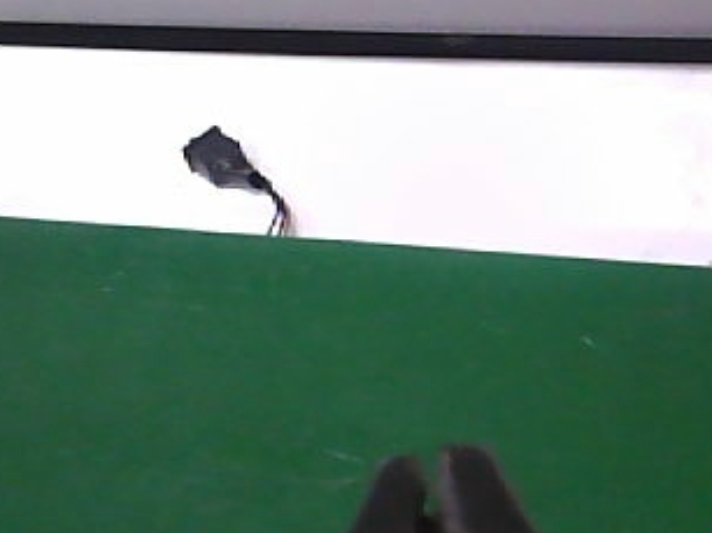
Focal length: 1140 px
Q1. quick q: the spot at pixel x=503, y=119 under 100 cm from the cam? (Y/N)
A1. Y

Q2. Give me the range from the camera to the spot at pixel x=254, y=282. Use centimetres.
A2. 38.7 cm

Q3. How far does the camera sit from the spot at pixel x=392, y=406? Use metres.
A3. 0.350 m

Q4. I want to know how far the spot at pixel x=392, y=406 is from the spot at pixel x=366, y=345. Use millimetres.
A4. 24 mm

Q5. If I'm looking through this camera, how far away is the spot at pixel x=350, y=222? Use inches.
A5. 19.3 in

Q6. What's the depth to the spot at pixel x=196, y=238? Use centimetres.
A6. 40.4 cm

